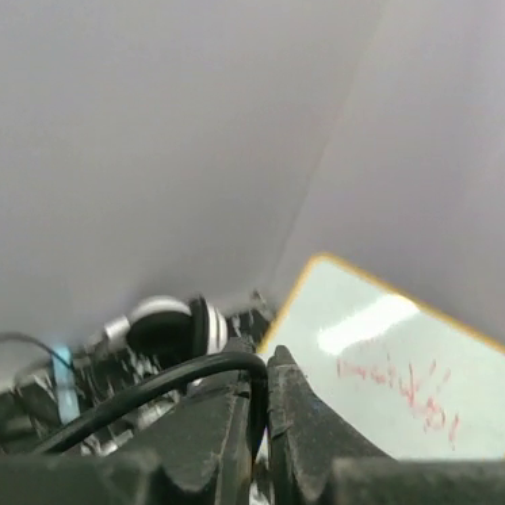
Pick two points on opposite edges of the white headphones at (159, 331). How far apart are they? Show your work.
Physical size: about 16.3 cm
Opposite edges: (109, 347), (220, 313)
Size in the image = sqrt((220 - 109)^2 + (347 - 313)^2) = 116 px
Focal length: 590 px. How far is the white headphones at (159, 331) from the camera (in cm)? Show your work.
Depth = focal length * physical size / size in the image = 590 * 16.3 / 116 = 82.9 cm
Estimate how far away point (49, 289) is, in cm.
72.9
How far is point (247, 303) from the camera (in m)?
1.042
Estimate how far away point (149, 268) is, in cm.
83.1
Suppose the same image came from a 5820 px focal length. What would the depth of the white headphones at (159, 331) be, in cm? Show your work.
Depth = focal length * physical size / size in the image = 5820 * 16.3 / 116 = 817.8 cm
